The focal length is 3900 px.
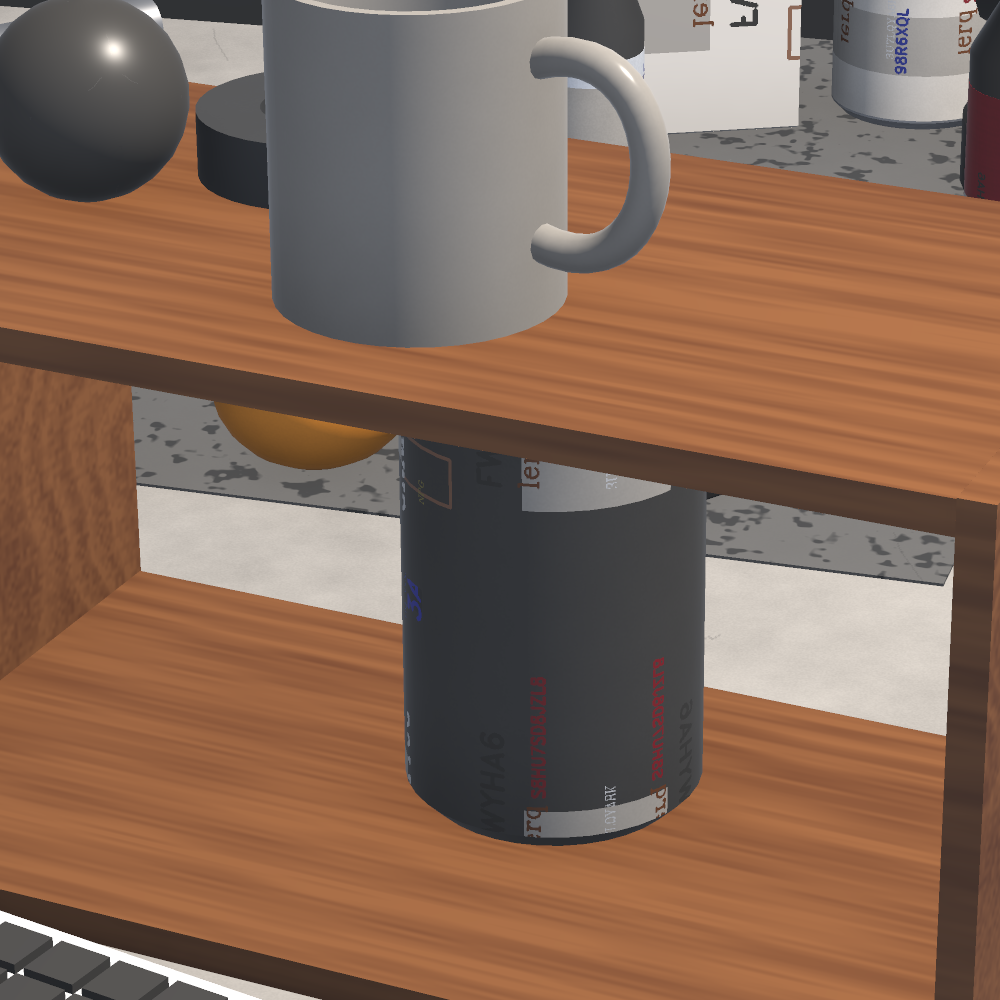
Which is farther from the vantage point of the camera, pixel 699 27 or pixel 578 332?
pixel 699 27

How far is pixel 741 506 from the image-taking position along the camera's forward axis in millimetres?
1310

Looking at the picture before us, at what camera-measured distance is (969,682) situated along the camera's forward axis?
907mm

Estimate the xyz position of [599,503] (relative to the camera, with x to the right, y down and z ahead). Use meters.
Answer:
(0.026, 0.001, 1.036)

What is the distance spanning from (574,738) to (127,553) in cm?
22.8

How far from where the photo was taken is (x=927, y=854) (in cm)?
107.9

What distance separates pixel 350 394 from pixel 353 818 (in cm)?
18.7

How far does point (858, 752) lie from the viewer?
113.3 cm

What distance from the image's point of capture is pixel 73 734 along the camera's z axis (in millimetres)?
1147

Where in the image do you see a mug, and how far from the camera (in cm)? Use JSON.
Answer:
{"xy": [438, 166], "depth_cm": 95.7}

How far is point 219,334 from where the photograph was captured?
3.233 feet

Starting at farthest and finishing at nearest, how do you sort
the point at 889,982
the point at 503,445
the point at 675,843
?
the point at 675,843 → the point at 889,982 → the point at 503,445

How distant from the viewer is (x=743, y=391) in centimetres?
94.9

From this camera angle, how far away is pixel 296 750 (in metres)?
1.137

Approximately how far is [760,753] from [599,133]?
18.02 inches

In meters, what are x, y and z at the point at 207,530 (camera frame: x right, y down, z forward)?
(-0.097, 0.010, 1.299)

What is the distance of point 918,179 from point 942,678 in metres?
0.447

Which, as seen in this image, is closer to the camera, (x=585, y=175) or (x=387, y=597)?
(x=585, y=175)
